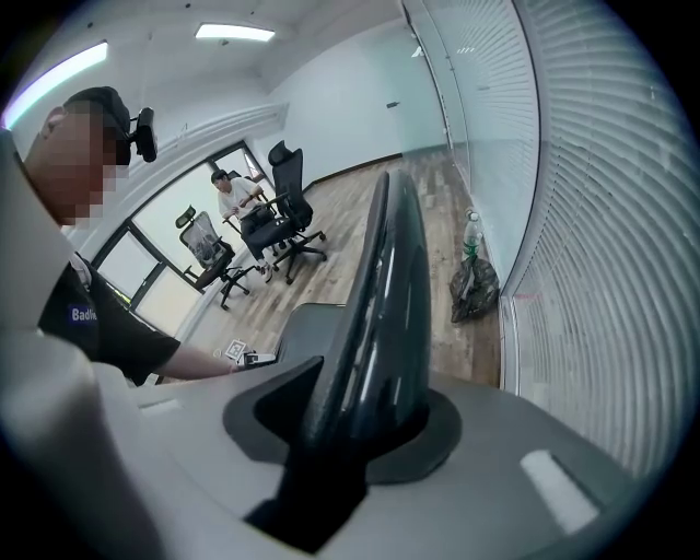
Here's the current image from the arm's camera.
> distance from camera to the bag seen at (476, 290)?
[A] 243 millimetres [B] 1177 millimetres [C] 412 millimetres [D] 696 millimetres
D
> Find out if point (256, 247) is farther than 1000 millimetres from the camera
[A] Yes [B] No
A
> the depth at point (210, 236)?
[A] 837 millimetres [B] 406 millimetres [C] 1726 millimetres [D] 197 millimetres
C
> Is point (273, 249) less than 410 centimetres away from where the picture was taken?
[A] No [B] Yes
B
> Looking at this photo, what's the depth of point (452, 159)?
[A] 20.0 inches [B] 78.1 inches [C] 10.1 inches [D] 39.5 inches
B
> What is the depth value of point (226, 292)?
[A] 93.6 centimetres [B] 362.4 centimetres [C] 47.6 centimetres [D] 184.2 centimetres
D
